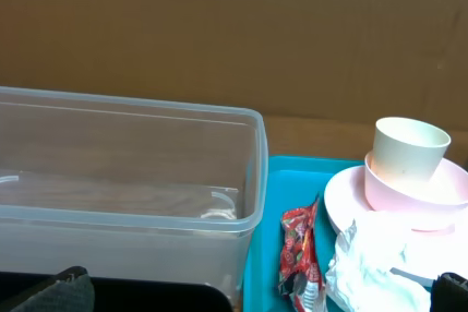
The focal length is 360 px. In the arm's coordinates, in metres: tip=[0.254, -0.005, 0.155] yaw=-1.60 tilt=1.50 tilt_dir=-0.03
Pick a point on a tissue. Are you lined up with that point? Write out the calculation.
Tissue: at (385, 301)
Going straight down, the gripper lands: below the picture
Offset right in the picture ≈ 0.099 m
Offset up in the picture ≈ 0.098 m
Picture right, in the arm's axes = (cos(yaw), sin(yaw)) = (cos(-1.60), sin(-1.60)) = (-0.029, -1.000)
Picture up, in the arm's axes = (-sin(yaw), cos(yaw)) = (1.000, -0.029)
Move = offset right * picture right + offset up * picture up = 0.099 * (-0.029, -1.000) + 0.098 * (1.000, -0.029) = (0.095, -0.102) m
Target = tip + move = (0.254, -0.005) + (0.095, -0.102) = (0.349, -0.107) m
Length of the move = sqrt(0.095^2 + (-0.102)^2) = 0.139 m
Lined up (within 0.02 m)? 0.139 >= 0.02, so no
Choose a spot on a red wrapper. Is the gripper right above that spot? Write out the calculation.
Red wrapper: at (300, 286)
Going straight down, the gripper lands: below the picture
Offset right in the picture ≈ 0.044 m
Offset up in the picture ≈ 0.123 m
Picture right, in the arm's axes = (cos(yaw), sin(yaw)) = (cos(-1.60), sin(-1.60)) = (-0.029, -1.000)
Picture up, in the arm's axes = (-sin(yaw), cos(yaw)) = (1.000, -0.029)
Move = offset right * picture right + offset up * picture up = 0.044 * (-0.029, -1.000) + 0.123 * (1.000, -0.029) = (0.122, -0.048) m
Target = tip + move = (0.254, -0.005) + (0.122, -0.048) = (0.376, -0.053) m
Length of the move = sqrt(0.122^2 + (-0.048)^2) = 0.131 m
Lined up (within 0.02 m)? 0.131 >= 0.02, so no
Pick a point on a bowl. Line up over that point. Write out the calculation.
Bowl: at (431, 203)
Going straight down, the gripper lands: below the picture
Offset right in the picture ≈ 0.176 m
Offset up in the picture ≈ 0.211 m
Picture right, in the arm's axes = (cos(yaw), sin(yaw)) = (cos(-1.60), sin(-1.60)) = (-0.029, -1.000)
Picture up, in the arm's axes = (-sin(yaw), cos(yaw)) = (1.000, -0.029)
Move = offset right * picture right + offset up * picture up = 0.176 * (-0.029, -1.000) + 0.211 * (1.000, -0.029) = (0.206, -0.182) m
Target = tip + move = (0.254, -0.005) + (0.206, -0.182) = (0.460, -0.187) m
Length of the move = sqrt(0.206^2 + (-0.182)^2) = 0.275 m
Already lined up (within 0.02 m)? 0.275 >= 0.02, so no
